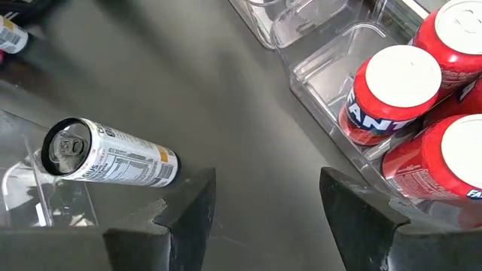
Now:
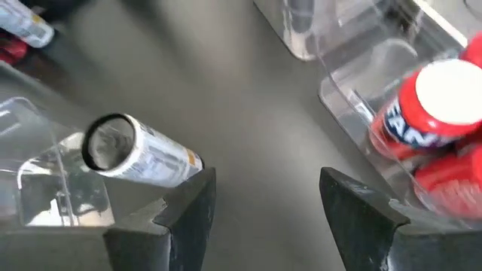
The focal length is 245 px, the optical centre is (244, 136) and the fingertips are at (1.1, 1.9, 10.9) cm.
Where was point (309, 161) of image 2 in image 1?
[288, 153]
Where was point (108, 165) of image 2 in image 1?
[69, 169]
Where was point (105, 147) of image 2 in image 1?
[64, 151]
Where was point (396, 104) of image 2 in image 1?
[352, 92]
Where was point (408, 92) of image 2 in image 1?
[360, 81]
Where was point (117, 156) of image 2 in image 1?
[77, 160]
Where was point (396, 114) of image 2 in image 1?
[353, 102]
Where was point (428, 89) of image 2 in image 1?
[378, 76]
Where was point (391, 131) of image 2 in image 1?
[352, 118]
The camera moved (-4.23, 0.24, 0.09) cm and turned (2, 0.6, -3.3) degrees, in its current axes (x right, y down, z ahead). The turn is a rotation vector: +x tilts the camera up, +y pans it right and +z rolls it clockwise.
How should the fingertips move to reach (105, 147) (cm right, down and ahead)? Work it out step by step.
Same point in image 1: (64, 151)
Lens distortion: small
With the camera's turn undone = (64, 151) rotated by (-2, -0.6, 3.3) degrees = (59, 149)
Parallax in x = 59 - 105 = -46 px
Pixels from centre = 59 - 244 = -185 px
Depth = (focal length · move right - pixels from centre · move ahead) / parallax = (245 · (-4.23) - (-185) · 0.09) / (-46) = (-1036.35 - (-16.65)) / (-46) = -1019.7 / (-46) = 22.2 cm
Right of the camera = (x - centre x) · depth / focal length = (105 - 244) · 22.2 / 245 = -12.6 cm
Down from the camera = (y - centre y) · depth / focal length = (147 - 136) · 22.2 / 245 = 1.0 cm
Offset = (right, down, depth) - fingertips = (-12.6, 1.0, 22.2) - (1.1, 1.9, 10.9) = (-13.7, -0.9, 11.3) cm
Between the fingers? no
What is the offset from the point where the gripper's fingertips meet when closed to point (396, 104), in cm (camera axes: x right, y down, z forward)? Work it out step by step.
Same point in image 1: (352, 92)
Lens distortion: small
With the camera's turn undone = (352, 92) rotated by (-2, -0.6, 3.3) degrees = (350, 107)
Parallax in x = 350 - 396 = -46 px
Pixels from centre = 350 - 244 = 106 px
Depth = (focal length · move right - pixels from centre · move ahead) / parallax = (245 · (-4.23) - 106 · 0.09) / (-46) = (-1036.35 - 9.54) / (-46) = -1045.89 / (-46) = 22.7 cm
Right of the camera ≈ 14.2 cm
Down from the camera ≈ -3.0 cm
Offset = (right, down, depth) - fingertips = (14.2, -3.0, 22.7) - (1.1, 1.9, 10.9) = (13.1, -4.9, 11.8) cm
Between the fingers? no
